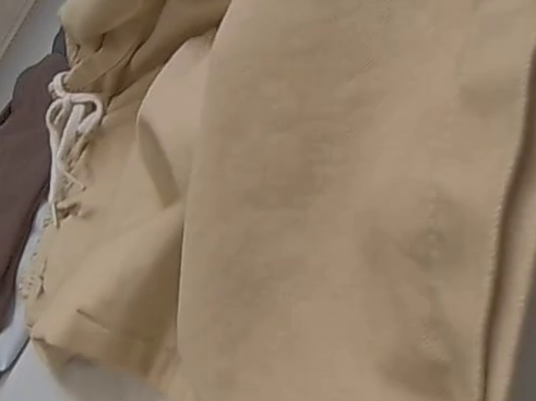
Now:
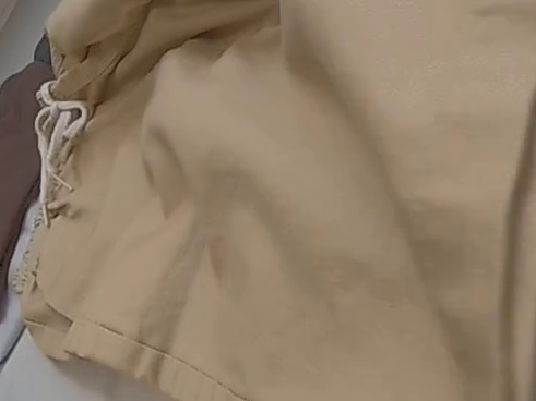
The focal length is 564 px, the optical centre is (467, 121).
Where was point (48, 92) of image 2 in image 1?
[61, 83]
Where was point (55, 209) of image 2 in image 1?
[65, 209]
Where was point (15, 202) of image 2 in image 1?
[26, 200]
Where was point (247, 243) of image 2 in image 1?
[277, 268]
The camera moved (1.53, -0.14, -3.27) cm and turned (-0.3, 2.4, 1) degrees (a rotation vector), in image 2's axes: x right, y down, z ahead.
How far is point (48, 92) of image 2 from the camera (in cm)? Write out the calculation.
Same point in image 1: (61, 83)
Lens distortion: too large to triangulate
Depth ≈ 37.9 cm
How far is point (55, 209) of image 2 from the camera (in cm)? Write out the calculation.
Same point in image 1: (65, 209)
Lens distortion: too large to triangulate
Depth ≈ 34.2 cm
